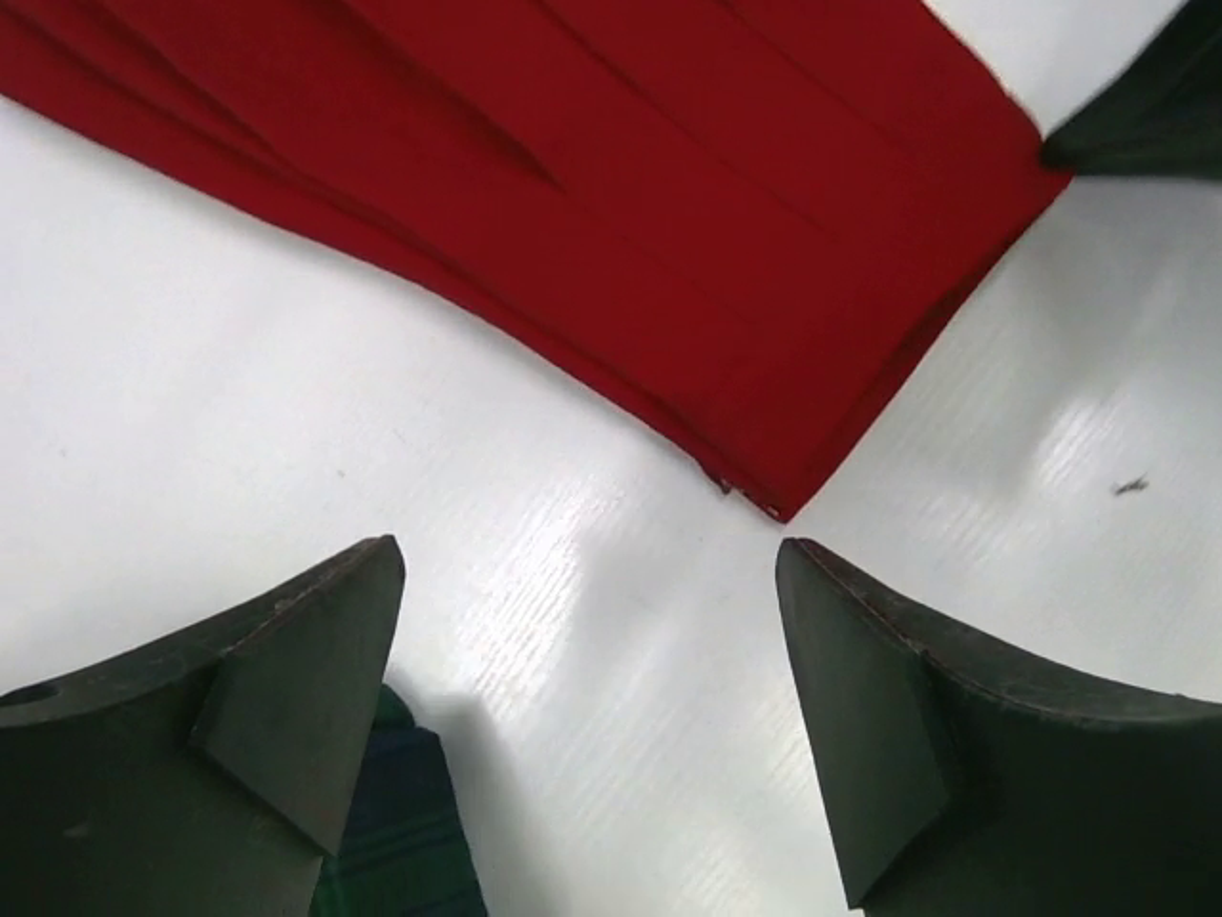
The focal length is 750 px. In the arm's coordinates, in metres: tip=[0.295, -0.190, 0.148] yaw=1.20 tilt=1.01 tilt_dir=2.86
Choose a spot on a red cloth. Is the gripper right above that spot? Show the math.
Red cloth: pixel (690, 195)
Spot straight below the gripper: (651, 553)
Gap right in the image ≈ 0.018 m
Gap up in the image ≈ 0.129 m
Image right, in the arm's axes = (cos(yaw), sin(yaw)) = (cos(1.20), sin(1.20)) = (0.362, 0.932)
Image up, in the arm's axes = (-sin(yaw), cos(yaw)) = (-0.932, 0.362)
Move = gap right × image right + gap up × image up = 0.018 × (0.362, 0.932) + 0.129 × (-0.932, 0.362) = (-0.114, 0.063) m
Target = tip + move = (0.295, -0.190) + (-0.114, 0.063) = (0.181, -0.127) m
Distance to move = √((-0.114)² + 0.063²) = 0.130 m
Lined up (within 0.02 m)? 0.130 ≥ 0.02, so no
